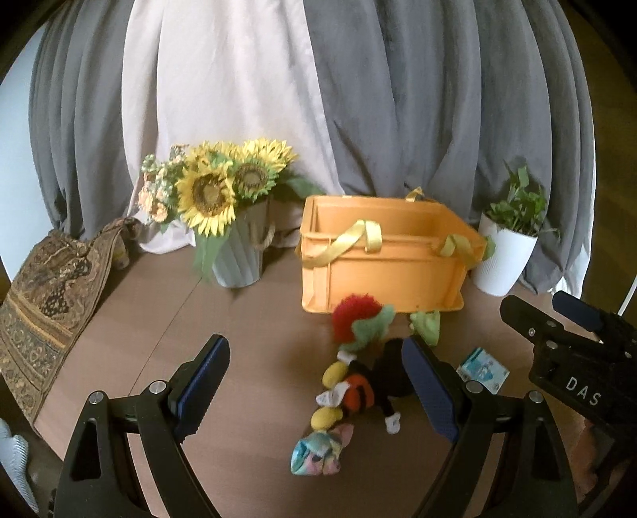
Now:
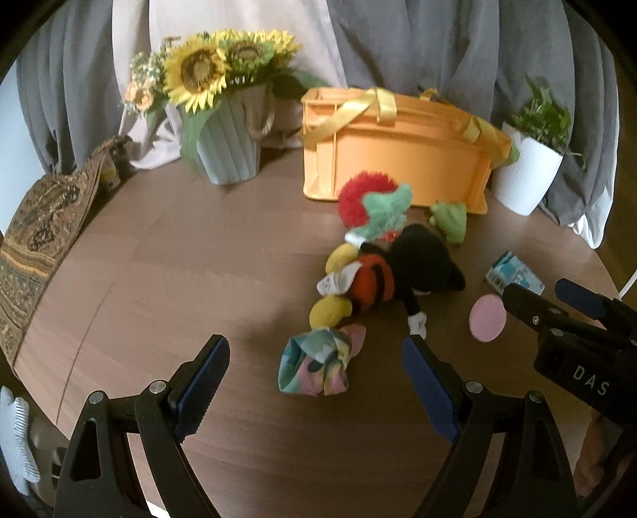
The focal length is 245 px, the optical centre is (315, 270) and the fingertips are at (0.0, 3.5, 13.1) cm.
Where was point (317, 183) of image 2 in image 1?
[313, 299]
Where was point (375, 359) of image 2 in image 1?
[361, 448]
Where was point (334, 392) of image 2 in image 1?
[330, 473]
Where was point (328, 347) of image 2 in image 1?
[325, 447]
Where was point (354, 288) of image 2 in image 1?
[344, 402]
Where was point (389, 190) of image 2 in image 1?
[374, 313]
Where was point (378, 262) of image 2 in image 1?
[362, 383]
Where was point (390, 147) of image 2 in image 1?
[376, 268]
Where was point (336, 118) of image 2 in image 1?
[330, 251]
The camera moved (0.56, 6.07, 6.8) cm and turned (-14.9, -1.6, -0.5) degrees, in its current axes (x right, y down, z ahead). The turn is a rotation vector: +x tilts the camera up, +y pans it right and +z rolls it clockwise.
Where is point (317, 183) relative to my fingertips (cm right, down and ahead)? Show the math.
Same point in image 1: (313, 299)
Lens distortion: too large to triangulate
Depth by eye ≈ 31.4 cm
Right of the camera ≈ 0.3 cm
Down from the camera ≈ -11.6 cm
From the fingertips = (right, down, depth) - fingertips = (0.3, -11.6, 31.4) - (0.0, 3.5, 13.1) = (0.3, -15.1, 18.3) cm
Between the fingers? no
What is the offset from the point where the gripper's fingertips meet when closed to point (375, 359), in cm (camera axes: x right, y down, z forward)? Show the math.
Same point in image 1: (361, 448)
Lens distortion: too large to triangulate
Depth by eye ≈ 18.3 cm
Right of the camera ≈ 4.8 cm
Down from the camera ≈ 7.1 cm
From the fingertips = (right, down, depth) - fingertips = (4.8, 7.1, 18.3) - (0.0, 3.5, 13.1) = (4.8, 3.6, 5.2) cm
Between the fingers? no
